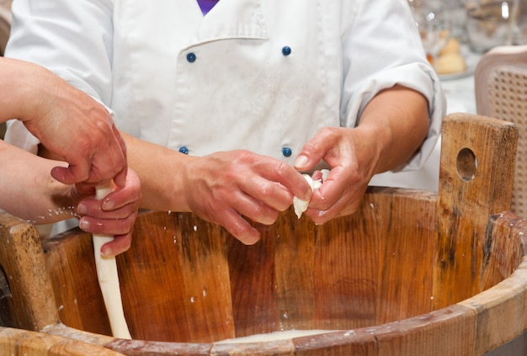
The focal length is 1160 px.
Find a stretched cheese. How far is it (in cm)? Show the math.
Pixel: (109, 279)
Edges: (98, 187), (118, 337)
Apparent size = √((118 - 98)² + (337 - 187)²) = 151 px
True size ≈ 22.0 cm
Depth = focal length · true size / apparent size = 1160 · 22.0 / 151 = 169.0 cm
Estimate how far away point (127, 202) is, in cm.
164.3
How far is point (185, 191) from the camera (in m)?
1.771
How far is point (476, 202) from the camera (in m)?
1.757
